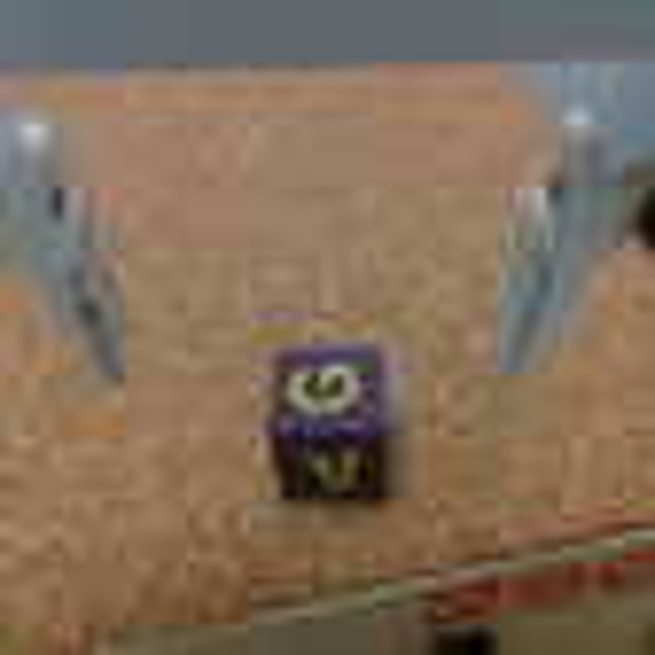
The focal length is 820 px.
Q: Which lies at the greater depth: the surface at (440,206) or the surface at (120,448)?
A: the surface at (440,206)
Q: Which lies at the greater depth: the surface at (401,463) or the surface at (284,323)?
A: the surface at (284,323)
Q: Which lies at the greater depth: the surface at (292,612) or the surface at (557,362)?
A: the surface at (557,362)
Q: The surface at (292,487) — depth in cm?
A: 25.7 centimetres
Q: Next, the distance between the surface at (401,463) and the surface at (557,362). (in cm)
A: 6.9 centimetres
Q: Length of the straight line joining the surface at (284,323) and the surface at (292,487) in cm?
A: 7.8 centimetres
